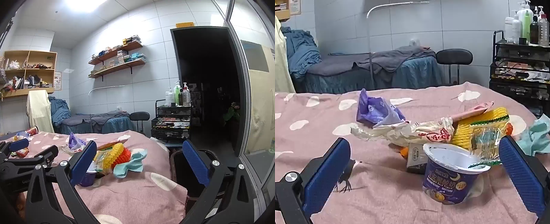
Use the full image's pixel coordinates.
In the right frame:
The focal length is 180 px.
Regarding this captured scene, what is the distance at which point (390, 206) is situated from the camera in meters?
0.214

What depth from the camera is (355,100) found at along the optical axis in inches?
24.47

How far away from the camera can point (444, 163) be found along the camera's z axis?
202mm

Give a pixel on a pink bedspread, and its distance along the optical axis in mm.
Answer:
[394, 215], 200 mm

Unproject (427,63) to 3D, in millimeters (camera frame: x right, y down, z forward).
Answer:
(110, -360, 1348)

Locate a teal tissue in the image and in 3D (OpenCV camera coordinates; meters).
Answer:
[537, 133], at (0.194, 0.041, 0.242)

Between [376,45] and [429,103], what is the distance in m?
1.722

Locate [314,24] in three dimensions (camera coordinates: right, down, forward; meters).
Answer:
(-1.734, -1.442, 2.611)

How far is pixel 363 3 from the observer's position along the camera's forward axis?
73.86 inches

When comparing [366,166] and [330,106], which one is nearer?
[366,166]

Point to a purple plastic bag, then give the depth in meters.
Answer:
(376, 109), 0.427 meters

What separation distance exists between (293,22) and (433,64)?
2512mm

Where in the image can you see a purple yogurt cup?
(452, 174)

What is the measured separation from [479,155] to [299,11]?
10.901 feet

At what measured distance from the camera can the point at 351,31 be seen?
2.153 meters

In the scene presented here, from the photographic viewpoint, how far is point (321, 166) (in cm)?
8.1

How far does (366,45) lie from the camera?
2.091 metres

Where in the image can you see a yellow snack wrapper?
(480,130)

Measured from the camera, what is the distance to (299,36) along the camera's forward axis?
211.9 cm

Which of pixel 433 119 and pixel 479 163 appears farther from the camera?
pixel 433 119

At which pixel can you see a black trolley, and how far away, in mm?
(522, 67), 768 mm

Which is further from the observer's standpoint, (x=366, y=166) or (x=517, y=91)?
(x=517, y=91)

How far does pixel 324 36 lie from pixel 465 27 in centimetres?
225.8
